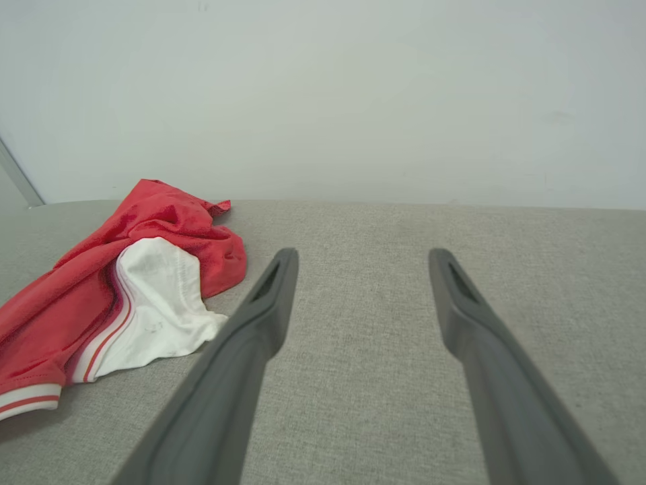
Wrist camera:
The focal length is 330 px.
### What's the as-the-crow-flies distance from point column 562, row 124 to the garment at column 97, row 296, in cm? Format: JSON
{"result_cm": 61.3}

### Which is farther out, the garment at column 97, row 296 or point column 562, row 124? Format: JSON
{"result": "point column 562, row 124"}

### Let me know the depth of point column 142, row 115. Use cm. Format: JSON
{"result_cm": 66.1}

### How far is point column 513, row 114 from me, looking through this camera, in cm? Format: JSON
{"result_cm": 46.8}

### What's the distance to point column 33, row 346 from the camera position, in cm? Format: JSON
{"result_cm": 24.8}

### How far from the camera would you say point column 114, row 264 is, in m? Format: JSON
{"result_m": 0.294}

